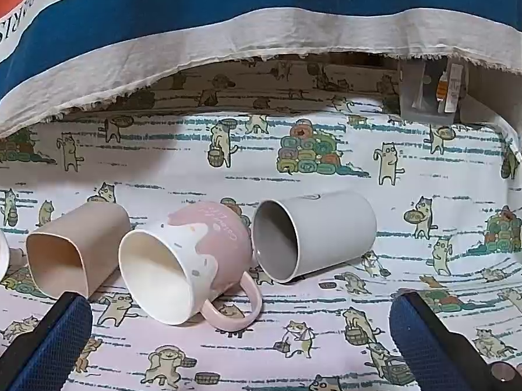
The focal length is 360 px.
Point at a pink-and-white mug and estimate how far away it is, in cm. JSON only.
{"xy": [182, 261], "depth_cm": 24.2}
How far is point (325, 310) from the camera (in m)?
0.290
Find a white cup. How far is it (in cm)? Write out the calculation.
Pixel: (311, 233)
Edges: (310, 195), (319, 269)
Span in pixels = √((319 - 310)² + (269 - 195)²) = 75 px
Physical span ≈ 7.1 cm
Distance from the camera = focal length · physical span / span in pixels = 360 · 7.1 / 75 = 34.1 cm
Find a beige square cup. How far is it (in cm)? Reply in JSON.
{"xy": [56, 266], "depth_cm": 32.2}
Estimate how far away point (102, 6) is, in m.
0.277
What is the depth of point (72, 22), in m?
0.278
